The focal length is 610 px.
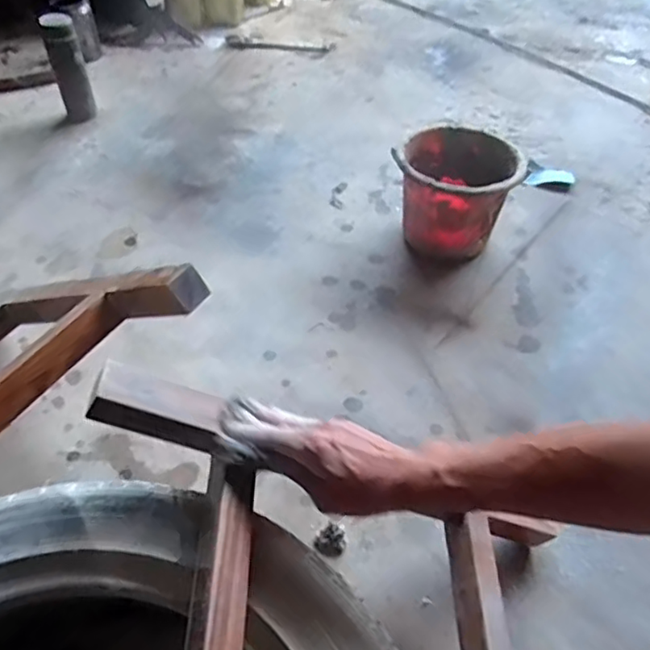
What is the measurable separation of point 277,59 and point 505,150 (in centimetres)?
81.1

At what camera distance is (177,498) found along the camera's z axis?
0.556m

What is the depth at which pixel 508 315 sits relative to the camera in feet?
3.308

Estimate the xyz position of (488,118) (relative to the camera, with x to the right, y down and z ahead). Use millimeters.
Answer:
(394, -496, 1476)

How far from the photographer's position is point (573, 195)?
4.093 ft

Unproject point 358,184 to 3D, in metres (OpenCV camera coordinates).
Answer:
(0.070, -0.289, 1.265)

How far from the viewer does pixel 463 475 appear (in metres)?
0.443

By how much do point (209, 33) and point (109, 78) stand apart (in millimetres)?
340

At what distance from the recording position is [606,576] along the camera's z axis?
71.3 centimetres

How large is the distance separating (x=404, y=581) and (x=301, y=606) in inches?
10.34

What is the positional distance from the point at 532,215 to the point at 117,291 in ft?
2.782

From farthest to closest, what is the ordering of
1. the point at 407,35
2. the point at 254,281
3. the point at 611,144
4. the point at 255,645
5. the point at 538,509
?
the point at 407,35, the point at 611,144, the point at 254,281, the point at 255,645, the point at 538,509

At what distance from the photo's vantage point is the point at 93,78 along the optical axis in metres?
1.485

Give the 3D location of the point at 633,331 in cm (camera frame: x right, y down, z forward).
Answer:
(50.8, 1.2, 99.2)

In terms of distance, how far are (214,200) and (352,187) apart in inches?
10.96

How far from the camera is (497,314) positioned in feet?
3.333

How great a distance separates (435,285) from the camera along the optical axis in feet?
3.509

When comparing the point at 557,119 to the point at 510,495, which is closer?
the point at 510,495

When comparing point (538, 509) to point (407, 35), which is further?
point (407, 35)

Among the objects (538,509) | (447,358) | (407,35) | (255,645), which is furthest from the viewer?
(407,35)

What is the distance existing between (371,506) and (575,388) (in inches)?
21.52

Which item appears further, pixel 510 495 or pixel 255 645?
pixel 255 645

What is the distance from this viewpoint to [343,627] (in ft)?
1.557
